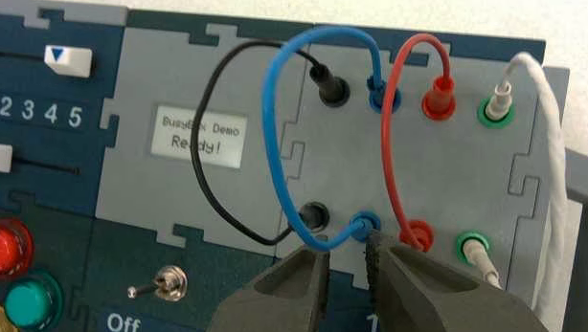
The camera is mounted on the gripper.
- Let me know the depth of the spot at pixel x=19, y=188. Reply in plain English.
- In this image, the depth of the spot at pixel x=19, y=188 is roughly 22.6 cm.
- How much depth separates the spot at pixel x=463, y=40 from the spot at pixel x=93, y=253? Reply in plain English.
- From the camera, the spot at pixel x=93, y=253 is more distant than the spot at pixel x=463, y=40 by 4.6 cm.
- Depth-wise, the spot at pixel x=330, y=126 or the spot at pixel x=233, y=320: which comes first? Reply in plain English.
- Between the spot at pixel x=330, y=126 and the spot at pixel x=233, y=320, the lens is nearest to the spot at pixel x=233, y=320.
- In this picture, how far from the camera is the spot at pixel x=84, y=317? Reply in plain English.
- Judging by eye, the spot at pixel x=84, y=317 is 21.2 cm from the camera.
